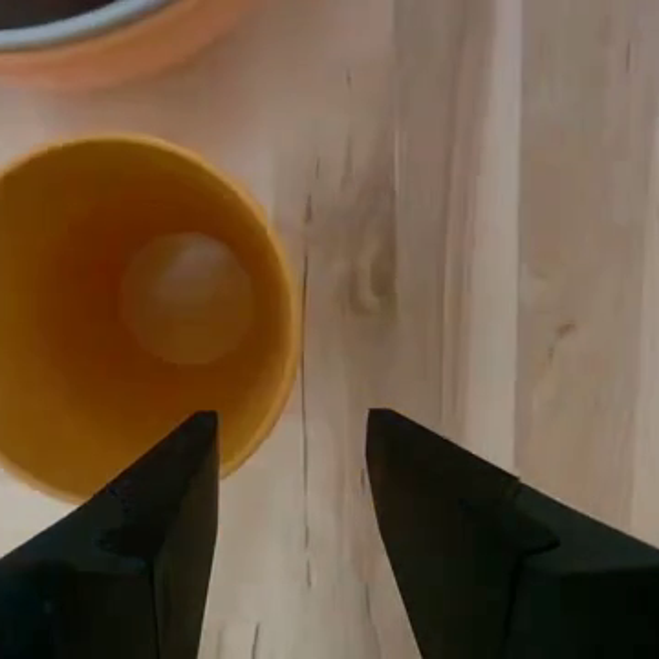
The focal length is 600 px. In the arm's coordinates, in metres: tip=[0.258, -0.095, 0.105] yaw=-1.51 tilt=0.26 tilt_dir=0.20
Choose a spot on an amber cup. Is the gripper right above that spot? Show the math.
Amber cup: pixel (110, 313)
Going straight down, the gripper lands at: (294, 420)
Error right in the image ≈ -0.062 m
Error up in the image ≈ 0.017 m
Image right, in the arm's axes = (cos(yaw), sin(yaw)) = (cos(-1.51), sin(-1.51)) = (0.061, -0.998)
Image up, in the arm's axes = (-sin(yaw), cos(yaw)) = (0.998, 0.061)
Move = error right · image right + error up · image up = -0.062 · (0.061, -0.998) + 0.017 · (0.998, 0.061) = (0.013, 0.063) m
Target = tip + move = (0.258, -0.095) + (0.013, 0.063) = (0.271, -0.032) m
Distance to move = √(0.013² + 0.063²) = 0.064 m
Lined up (within 0.02 m)? 0.064 ≥ 0.02, so no
